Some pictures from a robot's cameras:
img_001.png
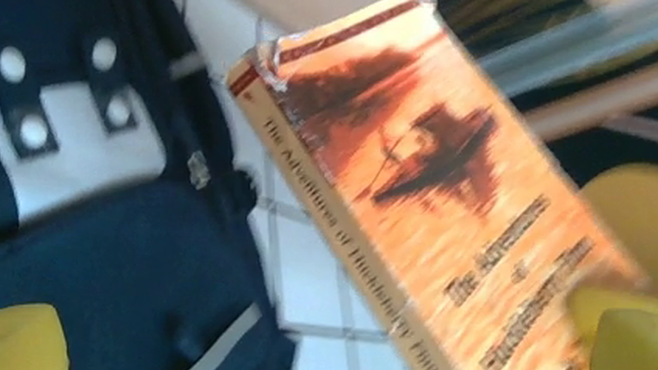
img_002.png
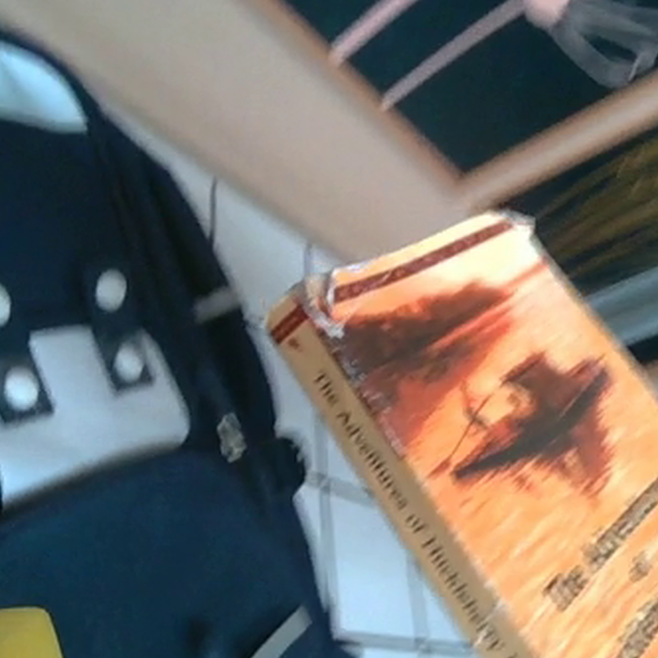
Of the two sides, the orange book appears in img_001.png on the right.
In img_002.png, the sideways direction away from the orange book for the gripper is left.
